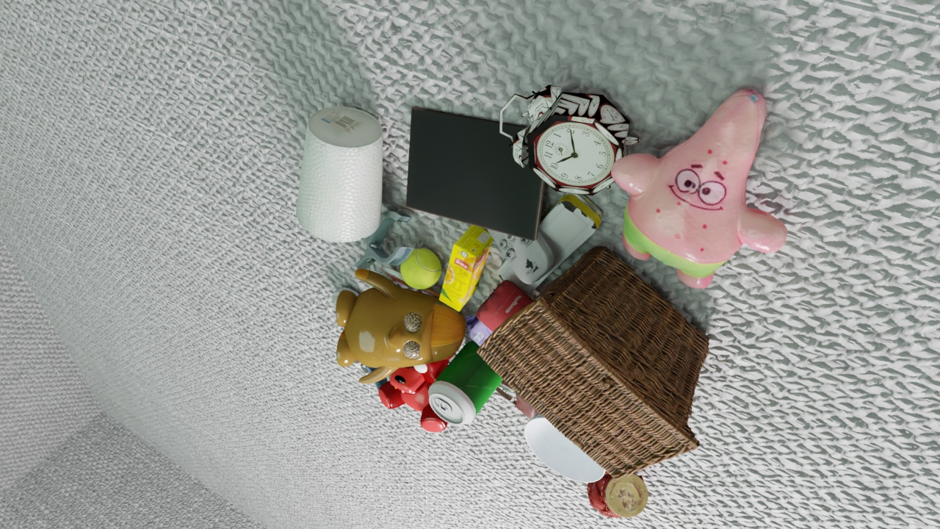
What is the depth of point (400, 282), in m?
1.121
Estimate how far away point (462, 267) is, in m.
0.999
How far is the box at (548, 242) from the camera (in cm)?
92.3
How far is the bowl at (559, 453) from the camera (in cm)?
110.7
